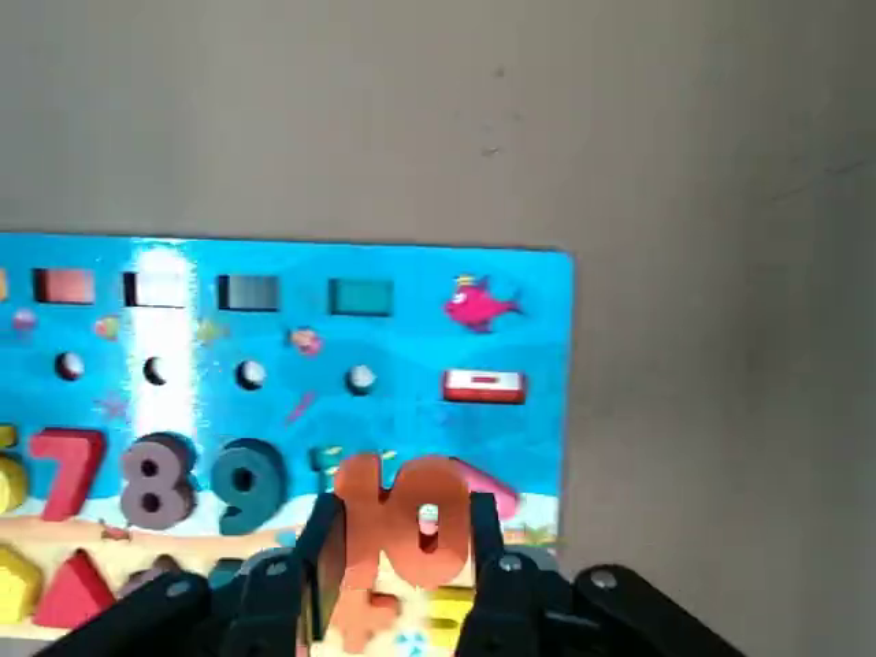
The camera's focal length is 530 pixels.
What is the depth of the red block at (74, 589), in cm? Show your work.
Physical span ≈ 3.5 cm
Endpoints: (32, 618), (98, 574)
Span in the image = √((98 - 32)² + (618 - 574)²) = 79 px
Depth = focal length × physical span / span in the image = 530 × 3.5 / 79 = 23.5 cm
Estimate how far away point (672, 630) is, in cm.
8.7
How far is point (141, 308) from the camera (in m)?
0.21
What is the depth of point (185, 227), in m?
0.21
